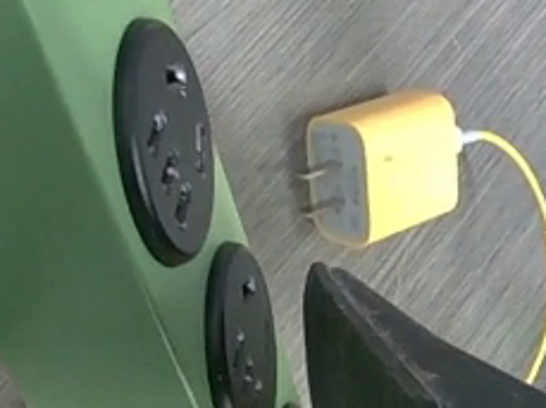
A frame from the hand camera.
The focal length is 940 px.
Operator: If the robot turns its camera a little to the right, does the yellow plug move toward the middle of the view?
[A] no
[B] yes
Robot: B
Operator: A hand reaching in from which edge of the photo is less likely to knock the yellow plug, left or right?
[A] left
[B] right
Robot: A
